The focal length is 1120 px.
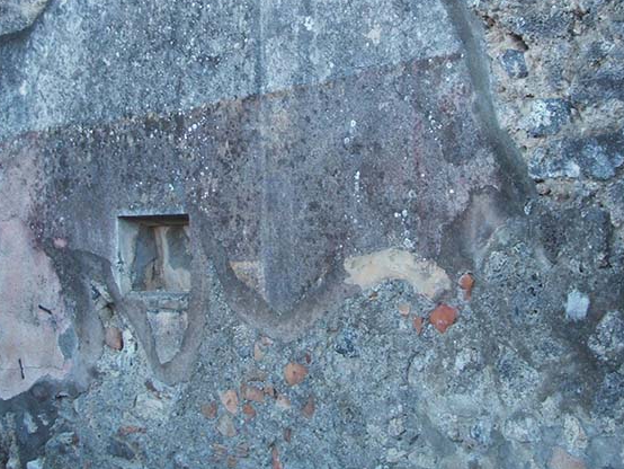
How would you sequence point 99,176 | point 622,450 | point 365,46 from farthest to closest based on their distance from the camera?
point 99,176 → point 365,46 → point 622,450

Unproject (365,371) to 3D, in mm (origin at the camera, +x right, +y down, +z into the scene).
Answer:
(158, 403, 3332)

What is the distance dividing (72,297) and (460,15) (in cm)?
199

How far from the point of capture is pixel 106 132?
4.17 meters

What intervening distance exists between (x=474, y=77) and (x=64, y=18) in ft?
6.38

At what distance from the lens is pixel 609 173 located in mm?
2795

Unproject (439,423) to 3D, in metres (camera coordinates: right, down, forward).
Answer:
(0.36, 0.52, 3.15)

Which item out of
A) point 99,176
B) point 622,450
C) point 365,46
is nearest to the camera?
point 622,450

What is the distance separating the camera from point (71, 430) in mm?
4300

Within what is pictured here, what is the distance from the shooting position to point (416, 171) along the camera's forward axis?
10.5 feet

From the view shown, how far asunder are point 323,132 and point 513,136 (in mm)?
684

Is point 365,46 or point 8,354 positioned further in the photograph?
point 8,354

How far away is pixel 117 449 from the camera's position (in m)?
4.13

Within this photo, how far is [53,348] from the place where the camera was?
439 cm

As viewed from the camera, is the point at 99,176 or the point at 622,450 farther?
the point at 99,176

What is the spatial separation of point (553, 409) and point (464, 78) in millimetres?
922

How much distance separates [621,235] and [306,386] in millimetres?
1161

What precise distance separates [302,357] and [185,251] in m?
0.81

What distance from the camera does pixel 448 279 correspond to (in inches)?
123

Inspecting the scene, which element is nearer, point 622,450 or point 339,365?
point 622,450

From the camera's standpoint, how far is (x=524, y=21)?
2964mm

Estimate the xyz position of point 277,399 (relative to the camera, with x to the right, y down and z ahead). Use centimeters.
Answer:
(-11, 52, 358)

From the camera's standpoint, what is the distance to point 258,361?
3640 millimetres
